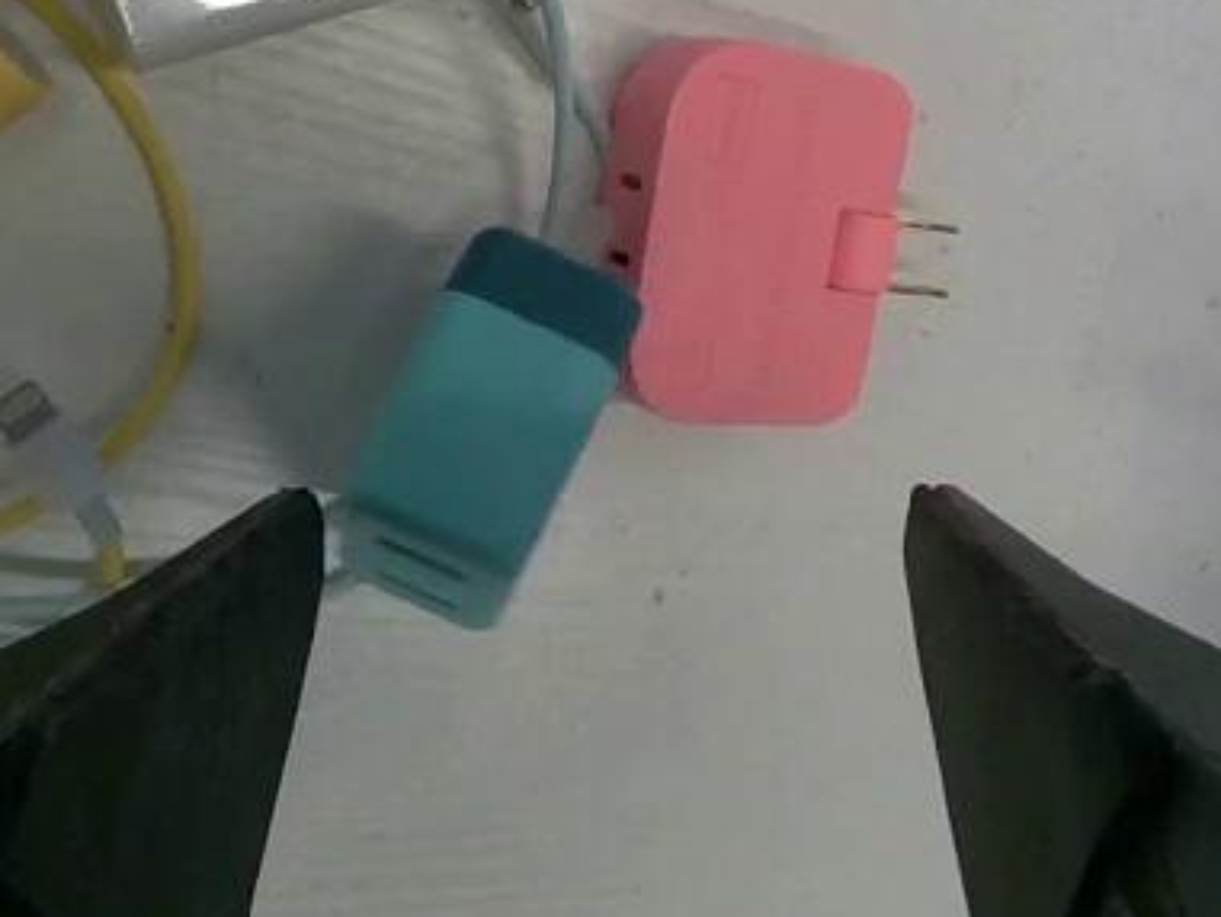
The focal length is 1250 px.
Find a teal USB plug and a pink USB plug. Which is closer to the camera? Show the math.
Teal USB plug: at (514, 367), depth ≈ 15.9 cm
Pink USB plug: at (754, 152), depth ≈ 20.6 cm
Comparison: 15.9 < 20.6
Closer: teal USB plug
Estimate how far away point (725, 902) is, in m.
0.259
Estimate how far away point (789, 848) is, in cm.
26.5
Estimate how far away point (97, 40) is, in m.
0.169
